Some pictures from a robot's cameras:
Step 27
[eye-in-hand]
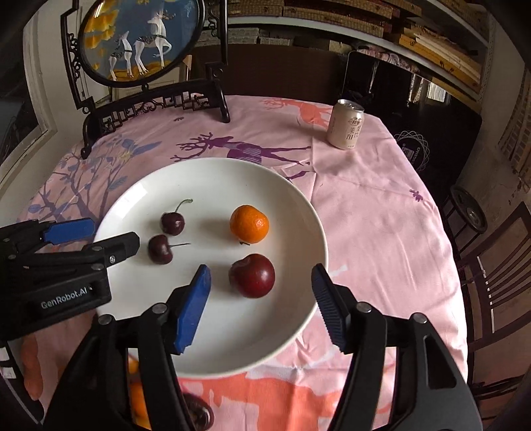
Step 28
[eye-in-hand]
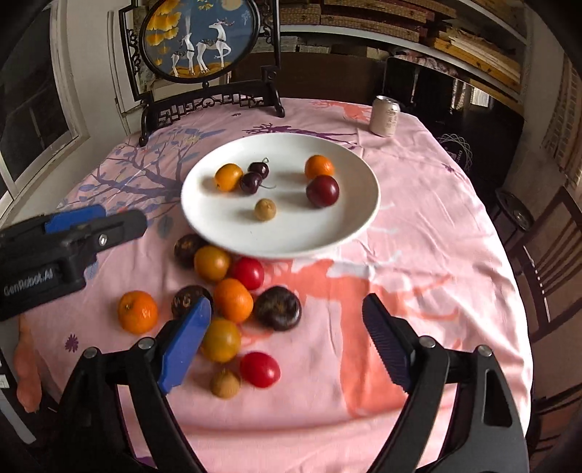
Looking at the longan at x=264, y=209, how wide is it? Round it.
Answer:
3 cm.
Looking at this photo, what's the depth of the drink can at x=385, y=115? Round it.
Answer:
41 cm.
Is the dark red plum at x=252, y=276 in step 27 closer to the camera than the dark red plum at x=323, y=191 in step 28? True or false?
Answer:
True.
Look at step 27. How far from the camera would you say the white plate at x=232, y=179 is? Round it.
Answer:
26 cm.
